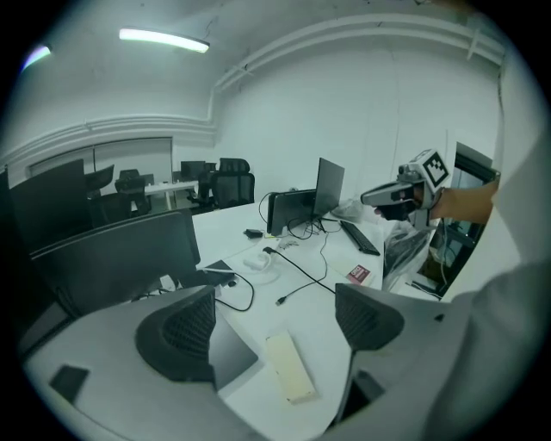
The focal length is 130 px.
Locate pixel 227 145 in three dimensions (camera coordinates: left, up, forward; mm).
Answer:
(1116, 1673, 2526)

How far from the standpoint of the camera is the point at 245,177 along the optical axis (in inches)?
54.52

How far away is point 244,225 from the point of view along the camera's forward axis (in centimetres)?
87.2

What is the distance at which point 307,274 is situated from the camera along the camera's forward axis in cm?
48.8

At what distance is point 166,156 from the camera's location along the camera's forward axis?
224.5 centimetres

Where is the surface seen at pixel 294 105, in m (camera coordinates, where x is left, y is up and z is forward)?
(-0.227, 1.597, 1.426)

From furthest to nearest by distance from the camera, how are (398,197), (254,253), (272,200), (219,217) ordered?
(219,217) → (272,200) → (254,253) → (398,197)

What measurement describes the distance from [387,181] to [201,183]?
2.853m

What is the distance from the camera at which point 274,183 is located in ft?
6.624

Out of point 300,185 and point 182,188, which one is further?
point 182,188

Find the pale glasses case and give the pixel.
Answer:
[288, 367]

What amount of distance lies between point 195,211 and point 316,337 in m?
3.479

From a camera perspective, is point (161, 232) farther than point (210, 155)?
No

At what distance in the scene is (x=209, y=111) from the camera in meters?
1.982

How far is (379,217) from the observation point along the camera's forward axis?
3.713 feet

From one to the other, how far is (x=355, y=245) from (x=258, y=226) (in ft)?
2.126

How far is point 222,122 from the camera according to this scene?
2.475 metres

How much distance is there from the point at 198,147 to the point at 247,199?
250.1 cm
